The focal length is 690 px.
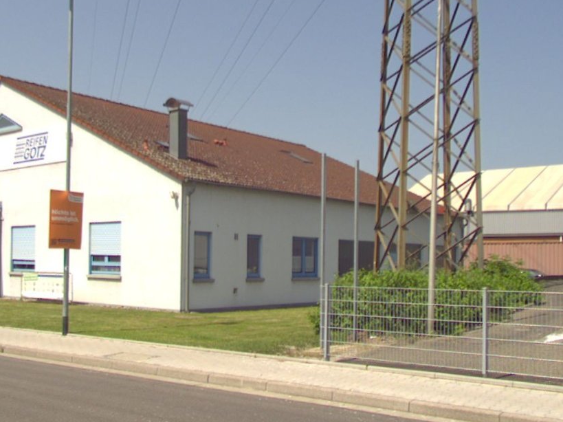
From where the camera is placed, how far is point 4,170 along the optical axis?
26.6m

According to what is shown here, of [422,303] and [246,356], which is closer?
[246,356]

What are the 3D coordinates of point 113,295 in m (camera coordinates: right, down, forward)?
(-5.56, 2.72, 22.18)

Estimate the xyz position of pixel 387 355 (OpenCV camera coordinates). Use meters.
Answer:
(1.65, 2.22, 10.89)

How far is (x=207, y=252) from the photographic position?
21.5m

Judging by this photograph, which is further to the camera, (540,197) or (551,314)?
(540,197)

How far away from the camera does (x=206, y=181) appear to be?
832 inches

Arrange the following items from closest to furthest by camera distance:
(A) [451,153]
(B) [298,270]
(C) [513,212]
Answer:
1. (A) [451,153]
2. (B) [298,270]
3. (C) [513,212]

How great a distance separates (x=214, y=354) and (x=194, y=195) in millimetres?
10087

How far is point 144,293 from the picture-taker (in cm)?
2132

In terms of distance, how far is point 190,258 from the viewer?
20.8m

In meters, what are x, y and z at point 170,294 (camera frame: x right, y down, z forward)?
(-3.42, 2.48, 20.60)

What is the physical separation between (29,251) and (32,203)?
5.87ft

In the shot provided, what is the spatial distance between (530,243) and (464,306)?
30.4 meters

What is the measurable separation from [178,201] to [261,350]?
9.70 metres

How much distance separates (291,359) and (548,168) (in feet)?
201

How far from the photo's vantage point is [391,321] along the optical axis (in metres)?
13.1

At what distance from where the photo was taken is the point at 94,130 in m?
23.2

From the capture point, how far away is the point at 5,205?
26.5m

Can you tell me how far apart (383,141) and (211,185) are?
530 centimetres

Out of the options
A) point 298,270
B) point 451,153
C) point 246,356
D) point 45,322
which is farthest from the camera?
point 298,270

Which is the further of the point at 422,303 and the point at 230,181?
the point at 230,181

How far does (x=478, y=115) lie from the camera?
19516 mm
